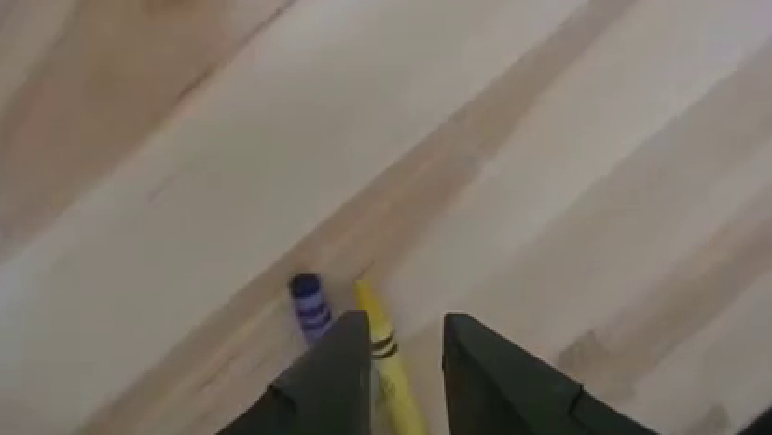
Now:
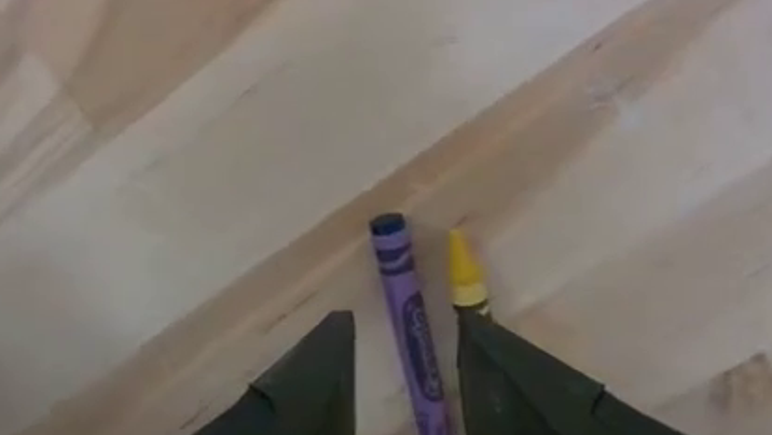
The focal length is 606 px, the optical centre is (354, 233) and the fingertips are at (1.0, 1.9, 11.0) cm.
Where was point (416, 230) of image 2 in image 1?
[327, 286]
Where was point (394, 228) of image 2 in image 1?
[313, 289]
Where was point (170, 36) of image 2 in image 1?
[76, 142]
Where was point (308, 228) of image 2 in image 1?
[229, 298]
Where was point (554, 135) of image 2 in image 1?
[432, 192]
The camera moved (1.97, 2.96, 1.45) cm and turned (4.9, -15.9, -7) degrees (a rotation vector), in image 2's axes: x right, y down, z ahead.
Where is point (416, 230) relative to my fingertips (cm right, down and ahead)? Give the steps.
In image 1: (327, 286)
Lens distortion: small
With the camera's turn undone = (327, 286) rotated by (-4.9, 15.9, 7) degrees = (488, 348)
Disparity in y = 348 - 230 = 118 px
Pixels from centre = 348 - 233 = 115 px
Depth = (focal length × move down - pixels from centre × move ahead) / disparity = (606 × 2.96 - 115 × 1.45) / 118 = (1793.76 - 166.75) / 118 = 1627.01 / 118 = 13.8 cm
Right of the camera = (x - centre x) × depth / focal length = (416 - 354) × 13.8 / 606 = 1.4 cm
Down from the camera = (y - centre y) × depth / focal length = (230 - 233) × 13.8 / 606 = -0.1 cm
Offset = (right, down, depth) - fingertips = (1.4, -0.1, 13.8) - (1.0, 1.9, 11.0) = (0.4, -2.0, 2.8) cm
Would closing now pinch that exact spot? no
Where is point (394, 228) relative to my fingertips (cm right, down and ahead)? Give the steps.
In image 1: (313, 289)
Lens distortion: small
With the camera's turn undone = (313, 289) rotated by (-4.9, 15.9, 7) degrees = (473, 348)
Disparity in y = 348 - 228 = 120 px
Pixels from centre = 348 - 233 = 115 px
Depth = (focal length × move down - pixels from centre × move ahead) / disparity = (606 × 2.96 - 115 × 1.45) / 120 = (1793.76 - 166.75) / 120 = 1627.01 / 120 = 13.6 cm
Right of the camera = (x - centre x) × depth / focal length = (394 - 354) × 13.6 / 606 = 0.9 cm
Down from the camera = (y - centre y) × depth / focal length = (228 - 233) × 13.6 / 606 = -0.1 cm
Offset = (right, down, depth) - fingertips = (0.9, -0.1, 13.6) - (1.0, 1.9, 11.0) = (-0.1, -2.0, 2.6) cm
Would closing now pinch that exact spot? no
